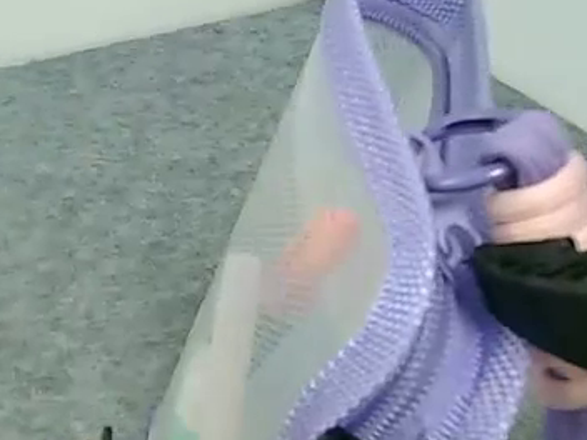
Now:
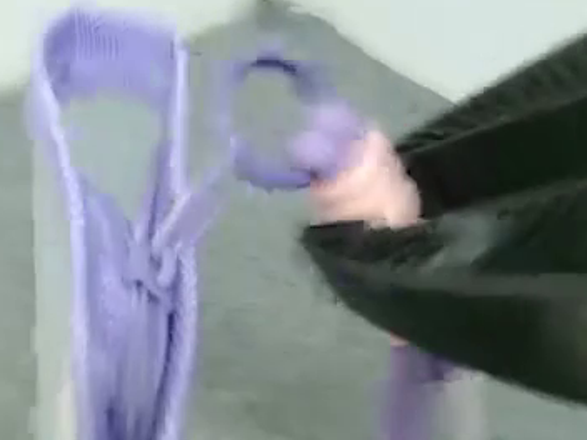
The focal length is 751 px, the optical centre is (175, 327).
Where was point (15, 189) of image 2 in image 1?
[83, 149]
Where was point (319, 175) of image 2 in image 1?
moved
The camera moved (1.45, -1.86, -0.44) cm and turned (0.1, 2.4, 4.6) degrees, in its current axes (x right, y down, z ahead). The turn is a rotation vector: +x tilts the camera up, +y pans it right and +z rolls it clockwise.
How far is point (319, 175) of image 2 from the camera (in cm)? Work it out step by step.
Same point in image 1: it moved, so can't triangulate
Depth ≈ 12.5 cm
